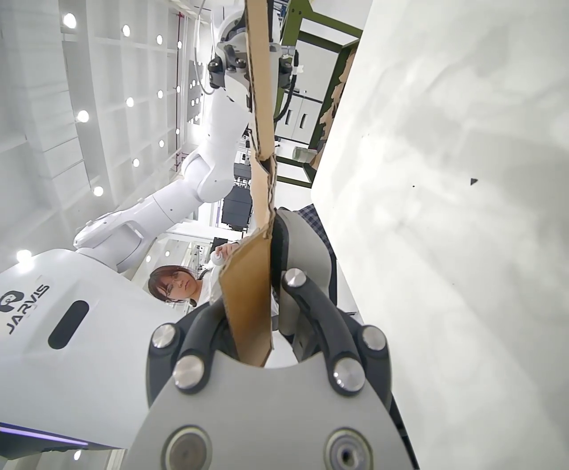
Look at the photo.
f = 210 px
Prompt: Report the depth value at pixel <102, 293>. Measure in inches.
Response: 12.8 inches

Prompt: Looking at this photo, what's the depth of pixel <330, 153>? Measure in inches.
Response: 23.5 inches

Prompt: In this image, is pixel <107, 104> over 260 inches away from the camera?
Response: no

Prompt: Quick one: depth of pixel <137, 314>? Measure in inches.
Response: 13.6 inches

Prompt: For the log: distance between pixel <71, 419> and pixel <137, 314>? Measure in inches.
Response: 5.9 inches

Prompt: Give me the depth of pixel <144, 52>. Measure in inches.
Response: 192.9 inches

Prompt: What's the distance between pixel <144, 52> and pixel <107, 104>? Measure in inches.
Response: 74.2 inches

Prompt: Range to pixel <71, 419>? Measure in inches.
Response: 9.1 inches

